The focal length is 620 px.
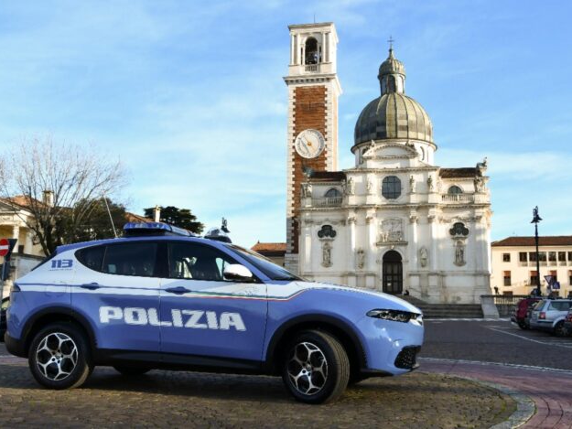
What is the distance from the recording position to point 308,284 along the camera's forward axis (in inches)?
257

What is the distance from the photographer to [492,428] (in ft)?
17.1

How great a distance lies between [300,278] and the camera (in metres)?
6.95

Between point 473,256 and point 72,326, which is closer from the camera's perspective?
point 72,326

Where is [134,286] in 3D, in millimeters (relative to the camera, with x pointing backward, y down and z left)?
(-6925, 811, 1694)

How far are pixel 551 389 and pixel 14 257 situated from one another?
30161mm

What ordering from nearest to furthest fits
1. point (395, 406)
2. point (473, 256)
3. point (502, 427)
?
point (502, 427) → point (395, 406) → point (473, 256)

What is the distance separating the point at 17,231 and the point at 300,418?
50.2 meters

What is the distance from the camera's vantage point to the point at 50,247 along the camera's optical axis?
107 feet

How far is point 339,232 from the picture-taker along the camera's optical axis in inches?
2174

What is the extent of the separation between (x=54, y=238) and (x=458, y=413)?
109 ft

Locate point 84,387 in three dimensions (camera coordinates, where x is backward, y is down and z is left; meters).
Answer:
(-7.24, 2.03, 2.36)

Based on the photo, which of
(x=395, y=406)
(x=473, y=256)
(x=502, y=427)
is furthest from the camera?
(x=473, y=256)

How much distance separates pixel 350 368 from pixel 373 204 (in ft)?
158

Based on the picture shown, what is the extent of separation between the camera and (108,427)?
5112mm

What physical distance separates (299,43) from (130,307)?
5782 cm

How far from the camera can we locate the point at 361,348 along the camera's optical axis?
6.14 meters

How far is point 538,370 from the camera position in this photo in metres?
10.1

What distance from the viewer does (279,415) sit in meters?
5.68

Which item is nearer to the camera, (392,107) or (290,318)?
(290,318)

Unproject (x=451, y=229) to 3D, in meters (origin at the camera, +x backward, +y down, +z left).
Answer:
(-53.23, 1.26, -14.28)

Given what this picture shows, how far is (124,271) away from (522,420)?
4453mm

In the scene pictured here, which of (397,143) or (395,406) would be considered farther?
(397,143)
